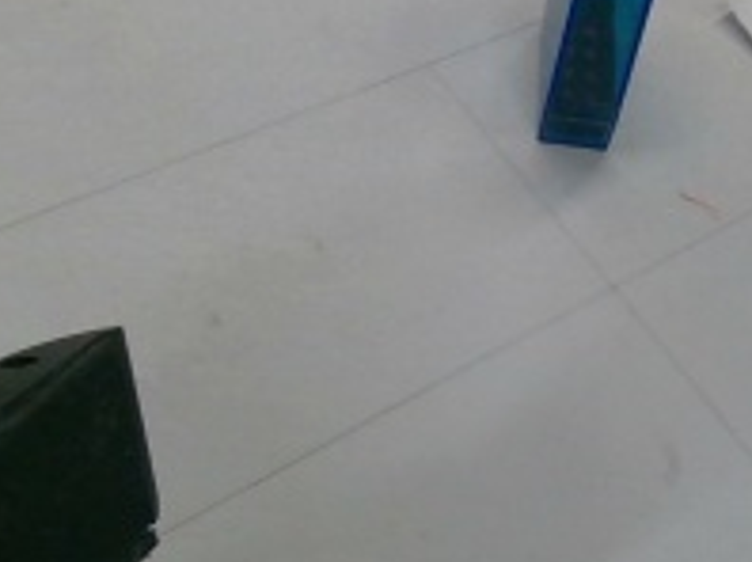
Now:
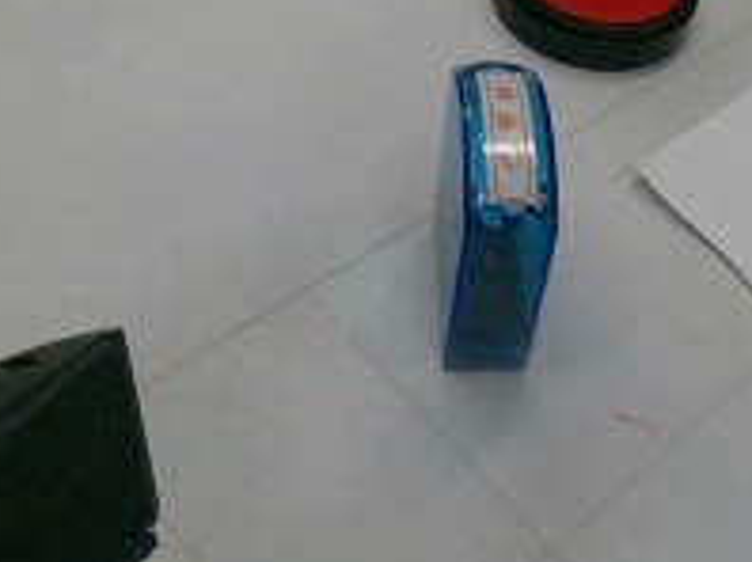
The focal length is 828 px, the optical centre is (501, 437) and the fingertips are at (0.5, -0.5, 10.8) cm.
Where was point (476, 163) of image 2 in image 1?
out of view
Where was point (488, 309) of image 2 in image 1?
[582, 80]
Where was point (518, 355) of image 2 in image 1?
[603, 133]
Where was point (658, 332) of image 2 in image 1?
[727, 137]
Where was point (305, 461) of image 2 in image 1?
[414, 191]
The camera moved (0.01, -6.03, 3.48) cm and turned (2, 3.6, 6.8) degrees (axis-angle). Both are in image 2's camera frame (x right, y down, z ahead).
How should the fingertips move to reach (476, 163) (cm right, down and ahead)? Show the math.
In image 1: out of view, so can't triangulate
Depth ≈ 16.6 cm
Right of the camera = (x − centre x) × depth ÷ focal length = (476 − 501) × 16.6 ÷ 828 = -0.5 cm
Down from the camera = (y − centre y) × depth ÷ focal length = (163 − 437) × 16.6 ÷ 828 = -5.5 cm
From the fingertips = (right, down, depth) − fingertips = (-0.5, -5.5, 16.6) − (0.5, -0.5, 10.8) = (-1.0, -5.0, 5.8) cm
Between the fingers? no
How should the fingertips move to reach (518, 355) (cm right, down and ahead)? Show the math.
In image 1: (603, 133)
Lens distortion: small
Corrected for the turn = (603, 133) rotated by (-2, -3.6, -6.8) degrees = (515, 160)
Shift in y = 160 − 355 = -195 px
Pixels from centre = 160 − 437 = -277 px
Depth = (focal length × move down − pixels from centre × move ahead) ÷ shift = (828 × (-6.03) − (-277) × 3.48) ÷ (-195) = (-4992.84 − (-963.96)) ÷ (-195) = -4028.88 ÷ (-195) = 20.7 cm
Right of the camera = (x − centre x) × depth ÷ focal length = (518 − 501) × 20.7 ÷ 828 = 0.4 cm
Down from the camera = (y − centre y) × depth ÷ focal length = (355 − 437) × 20.7 ÷ 828 = -2.0 cm
From the fingertips = (right, down, depth) − fingertips = (0.4, -2.0, 20.7) − (0.5, -0.5, 10.8) = (-0.1, -1.5, 9.9) cm
Between the fingers? no
